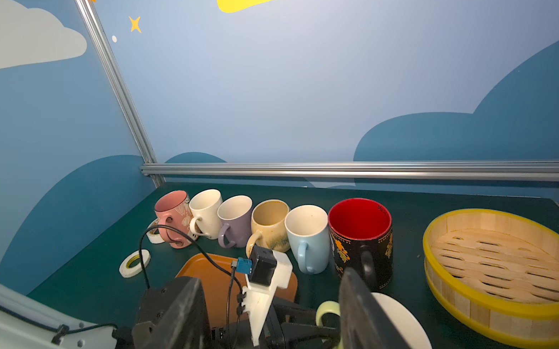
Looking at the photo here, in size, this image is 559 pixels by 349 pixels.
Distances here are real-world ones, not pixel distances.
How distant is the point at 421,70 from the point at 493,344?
0.44 m

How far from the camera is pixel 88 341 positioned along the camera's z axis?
244 millimetres

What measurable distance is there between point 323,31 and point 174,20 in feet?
1.34

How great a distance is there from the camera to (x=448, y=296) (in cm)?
36.1

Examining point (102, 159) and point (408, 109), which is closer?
point (408, 109)

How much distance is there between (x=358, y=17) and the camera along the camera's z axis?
1.649 ft

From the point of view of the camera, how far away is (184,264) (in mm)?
575

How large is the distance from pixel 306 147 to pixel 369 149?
16.7 centimetres

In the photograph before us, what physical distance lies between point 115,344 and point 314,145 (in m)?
0.56

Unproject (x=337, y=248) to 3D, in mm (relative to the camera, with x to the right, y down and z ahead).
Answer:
(98, 117, 437)

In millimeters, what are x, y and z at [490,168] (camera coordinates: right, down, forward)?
(424, -14, 527)

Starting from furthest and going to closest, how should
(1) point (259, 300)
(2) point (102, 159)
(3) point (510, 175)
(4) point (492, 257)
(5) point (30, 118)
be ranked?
(2) point (102, 159) → (5) point (30, 118) → (3) point (510, 175) → (4) point (492, 257) → (1) point (259, 300)

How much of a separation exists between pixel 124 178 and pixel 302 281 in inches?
28.68

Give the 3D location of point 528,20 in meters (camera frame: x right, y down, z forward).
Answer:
(0.418, -0.243, 0.425)

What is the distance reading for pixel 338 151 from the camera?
669 mm

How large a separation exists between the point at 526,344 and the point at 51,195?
1007 mm

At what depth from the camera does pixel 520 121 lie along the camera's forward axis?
0.50 metres

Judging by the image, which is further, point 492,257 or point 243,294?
point 492,257

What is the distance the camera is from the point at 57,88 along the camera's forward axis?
62.8 cm

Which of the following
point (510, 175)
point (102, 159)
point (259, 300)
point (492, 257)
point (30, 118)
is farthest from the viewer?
point (102, 159)

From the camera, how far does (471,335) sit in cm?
37.3

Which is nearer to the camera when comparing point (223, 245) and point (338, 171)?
point (223, 245)

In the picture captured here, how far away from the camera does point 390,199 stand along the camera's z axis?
2.078 feet
